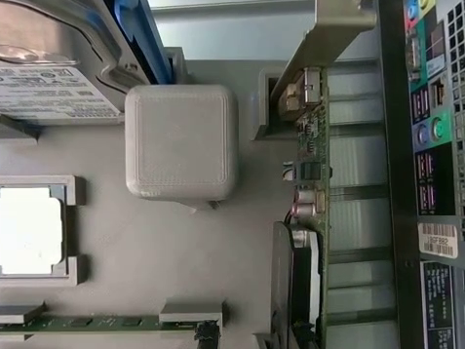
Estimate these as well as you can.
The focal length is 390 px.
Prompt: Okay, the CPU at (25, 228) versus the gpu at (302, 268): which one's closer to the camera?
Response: The gpu is closer to the camera.

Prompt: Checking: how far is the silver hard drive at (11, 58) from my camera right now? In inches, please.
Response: The silver hard drive at (11, 58) sits about 5.0 in away.

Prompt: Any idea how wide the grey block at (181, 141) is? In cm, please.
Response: Maybe 2.8 cm.

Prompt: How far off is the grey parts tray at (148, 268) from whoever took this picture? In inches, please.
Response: It's about 9.3 in away.

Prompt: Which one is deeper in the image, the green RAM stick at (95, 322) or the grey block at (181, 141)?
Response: The green RAM stick sits farther back.

